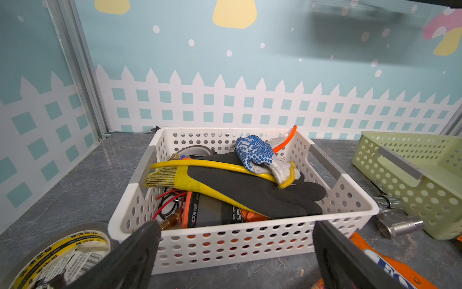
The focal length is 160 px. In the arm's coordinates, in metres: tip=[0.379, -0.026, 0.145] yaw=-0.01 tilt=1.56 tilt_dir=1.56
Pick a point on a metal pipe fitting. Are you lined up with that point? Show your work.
Metal pipe fitting: pixel (397, 225)
Spot straight below the gripper: below the picture
Gap right in the picture ≈ 0.256 m
Gap up in the picture ≈ 0.100 m
Picture right, in the arm's axes = (cos(yaw), sin(yaw)) = (cos(-0.01), sin(-0.01)) = (1.000, -0.010)
Picture up, in the arm's axes = (-sin(yaw), cos(yaw)) = (0.010, 1.000)
Move = gap right × picture right + gap up × picture up = 0.256 × (1.000, -0.010) + 0.100 × (0.010, 1.000) = (0.257, 0.097) m
Goal = tip + move = (0.379, -0.026) + (0.257, 0.097) = (0.636, 0.071) m
Distance to move = √(0.257² + 0.097²) = 0.275 m
Lined up (within 0.02 m)? 0.275 ≥ 0.02, so no
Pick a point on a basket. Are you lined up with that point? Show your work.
Basket: pixel (392, 159)
Spot straight below the gripper: below the picture
Gap right in the picture ≈ 0.306 m
Gap up in the picture ≈ 0.195 m
Picture right, in the arm's axes = (cos(yaw), sin(yaw)) = (cos(-0.01), sin(-0.01)) = (1.000, -0.010)
Picture up, in the arm's axes = (-sin(yaw), cos(yaw)) = (0.010, 1.000)
Move = gap right × picture right + gap up × picture up = 0.306 × (1.000, -0.010) + 0.195 × (0.010, 1.000) = (0.308, 0.192) m
Goal = tip + move = (0.379, -0.026) + (0.308, 0.192) = (0.687, 0.166) m
Distance to move = √(0.308² + 0.192²) = 0.363 m
Lined up (within 0.02 m)? 0.363 ≥ 0.02, so no
